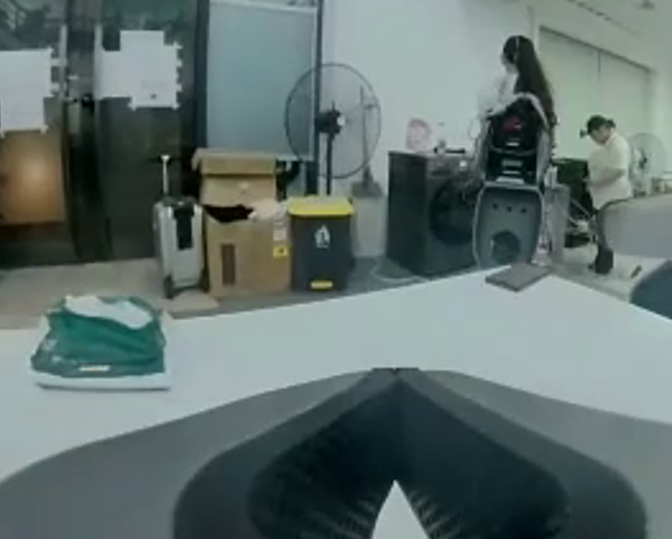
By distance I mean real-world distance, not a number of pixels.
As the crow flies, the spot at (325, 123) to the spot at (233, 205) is 0.80 meters.
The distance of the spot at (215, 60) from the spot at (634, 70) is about 5.60 meters.
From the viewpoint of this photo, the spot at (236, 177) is 2.40 meters away.
